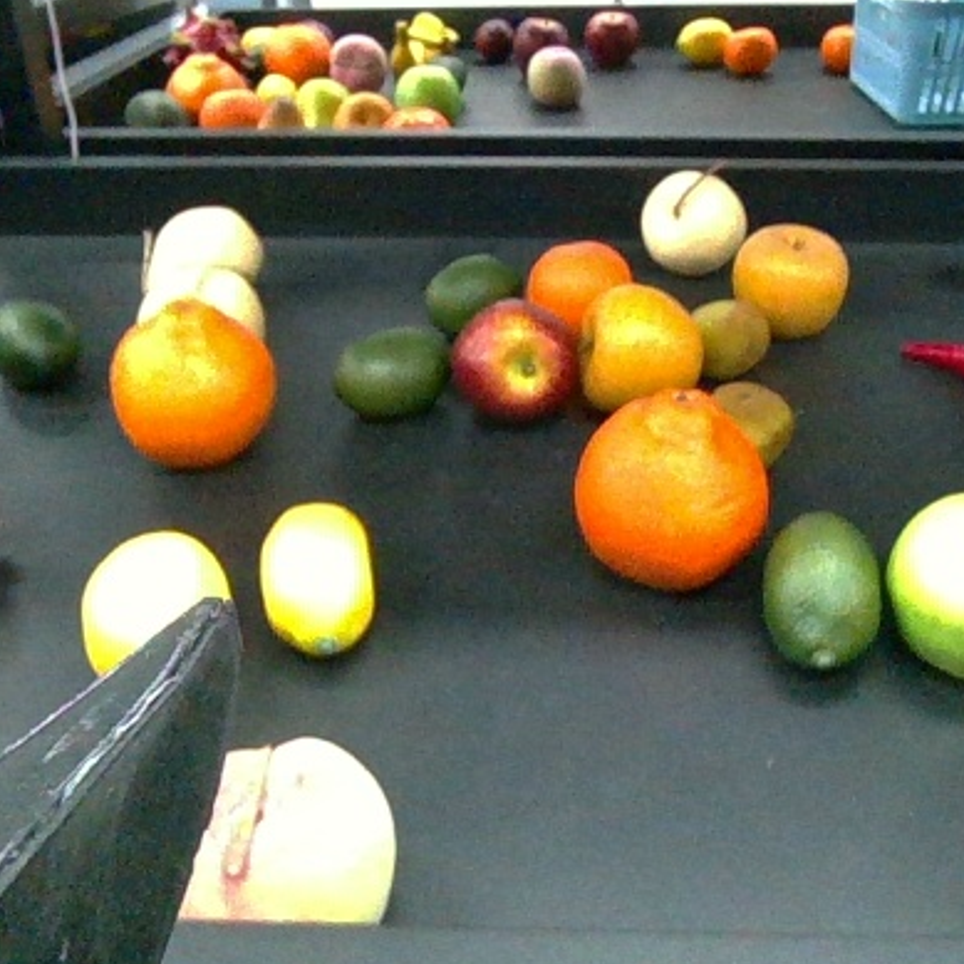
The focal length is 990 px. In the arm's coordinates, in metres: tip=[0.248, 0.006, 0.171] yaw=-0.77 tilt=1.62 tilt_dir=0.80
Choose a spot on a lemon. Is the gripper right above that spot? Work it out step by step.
Lemon: pixel (320, 573)
Going straight down, the gripper lands: below the image
Offset right in the image ~ -0.130 m
Offset up in the image ~ 0.315 m
Image right, in the arm's axes = (cos(yaw), sin(yaw)) = (cos(-0.77), sin(-0.77)) = (0.718, -0.696)
Image up, in the arm's axes = (-sin(yaw), cos(yaw)) = (0.696, 0.718)
Move = offset right * image right + offset up * image up = -0.130 * (0.718, -0.696) + 0.315 * (0.696, 0.718) = (0.126, 0.317) m
Target = tip + move = (0.248, 0.006) + (0.126, 0.317) = (0.374, 0.323) m
Distance to move = sqrt(0.126**2 + 0.317**2) = 0.341 m
Lined up (within 0.02 m)? 0.341 >= 0.02, so no
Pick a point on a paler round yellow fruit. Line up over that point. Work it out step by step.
Paler round yellow fruit: pixel (147, 598)
Going straight down, the gripper lands: below the image
Offset right in the image ~ -0.202 m
Offset up in the image ~ 0.283 m
Image right, in the arm's axes = (cos(yaw), sin(yaw)) = (cos(-0.77), sin(-0.77)) = (0.718, -0.696)
Image up, in the arm's axes = (-sin(yaw), cos(yaw)) = (0.696, 0.718)
Move = offset right * image right + offset up * image up = -0.202 * (0.718, -0.696) + 0.283 * (0.696, 0.718) = (0.052, 0.344) m
Target = tip + move = (0.248, 0.006) + (0.052, 0.344) = (0.300, 0.350) m
Distance to move = sqrt(0.052**2 + 0.344**2) = 0.348 m
Lined up before moving (within 0.02 m)? 0.348 >= 0.02, so no
